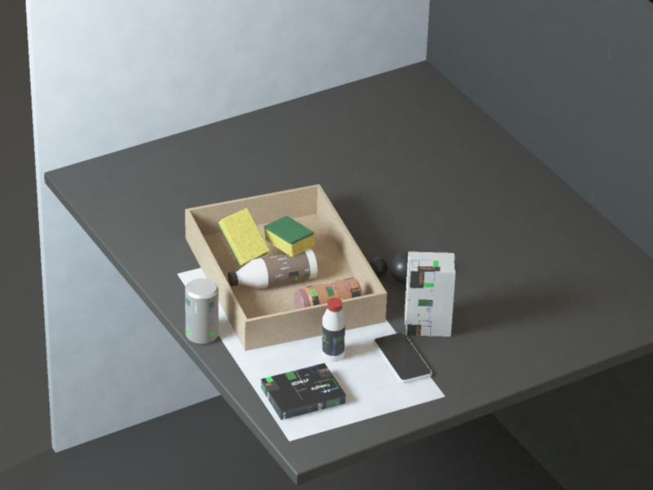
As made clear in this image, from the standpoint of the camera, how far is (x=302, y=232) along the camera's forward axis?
4.763 m

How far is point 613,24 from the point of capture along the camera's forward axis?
4.764m

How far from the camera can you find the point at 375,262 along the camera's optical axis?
4790 mm

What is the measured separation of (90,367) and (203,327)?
948 mm

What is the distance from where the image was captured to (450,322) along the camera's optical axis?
182.56 inches

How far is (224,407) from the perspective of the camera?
571.5 cm

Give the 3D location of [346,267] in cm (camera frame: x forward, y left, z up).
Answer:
(483.0, -4.2, -4.7)

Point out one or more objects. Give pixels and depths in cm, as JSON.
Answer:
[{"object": "phone", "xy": [402, 358], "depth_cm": 458.6}, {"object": "bottle", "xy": [333, 331], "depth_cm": 453.8}]

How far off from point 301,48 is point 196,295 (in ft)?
3.074

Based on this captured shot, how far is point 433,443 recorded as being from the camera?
5628mm

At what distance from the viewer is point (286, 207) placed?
4.941 m

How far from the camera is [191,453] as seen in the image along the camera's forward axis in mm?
5576

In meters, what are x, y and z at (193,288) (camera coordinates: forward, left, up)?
(4.563, 0.264, -0.086)

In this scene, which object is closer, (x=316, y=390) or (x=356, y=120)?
(x=316, y=390)

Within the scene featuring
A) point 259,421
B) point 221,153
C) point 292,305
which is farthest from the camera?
point 221,153

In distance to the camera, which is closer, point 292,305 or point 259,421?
point 259,421

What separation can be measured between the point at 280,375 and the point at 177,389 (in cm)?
119.4

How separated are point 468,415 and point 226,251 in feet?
2.279
